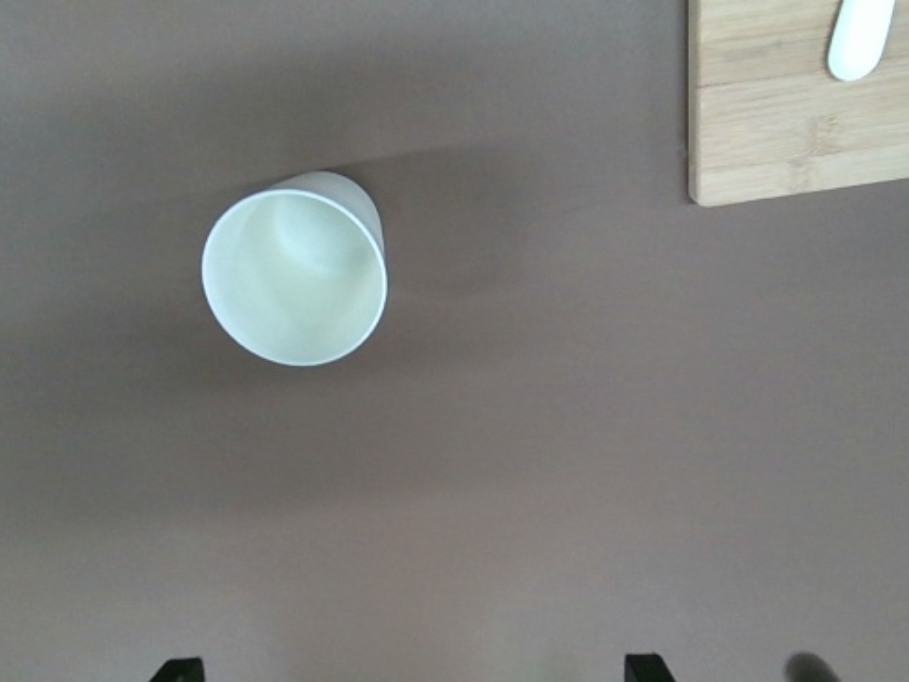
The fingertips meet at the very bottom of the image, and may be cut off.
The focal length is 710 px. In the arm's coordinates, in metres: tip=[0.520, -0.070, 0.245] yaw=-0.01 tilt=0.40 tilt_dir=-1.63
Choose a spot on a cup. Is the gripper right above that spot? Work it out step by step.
Cup: at (296, 274)
Where the gripper would land: (445, 289)
Offset right in the image ≈ -0.075 m
Offset up in the image ≈ 0.012 m
Image right, in the arm's axes = (cos(yaw), sin(yaw)) = (cos(-0.01), sin(-0.01)) = (1.000, -0.010)
Image up, in the arm's axes = (-sin(yaw), cos(yaw)) = (0.010, 1.000)
Move = offset right × image right + offset up × image up = -0.075 × (1.000, -0.010) + 0.012 × (0.010, 1.000) = (-0.075, 0.013) m
Goal = tip + move = (0.520, -0.070) + (-0.075, 0.013) = (0.445, -0.057) m
Length of the move = √((-0.075)² + 0.013²) = 0.076 m
Lined up (within 0.02 m)? 0.076 ≥ 0.02, so no
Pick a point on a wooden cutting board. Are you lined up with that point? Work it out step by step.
Wooden cutting board: at (777, 127)
Where the gripper would land: (445, 289)
Offset right in the image ≈ 0.155 m
Offset up in the image ≈ 0.083 m
Image right, in the arm's axes = (cos(yaw), sin(yaw)) = (cos(-0.01), sin(-0.01)) = (1.000, -0.010)
Image up, in the arm's axes = (-sin(yaw), cos(yaw)) = (0.010, 1.000)
Move = offset right × image right + offset up × image up = 0.155 × (1.000, -0.010) + 0.083 × (0.010, 1.000) = (0.156, 0.081) m
Goal = tip + move = (0.520, -0.070) + (0.156, 0.081) = (0.676, 0.011) m
Length of the move = √(0.156² + 0.081²) = 0.176 m
Lined up (within 0.02 m)? 0.176 ≥ 0.02, so no
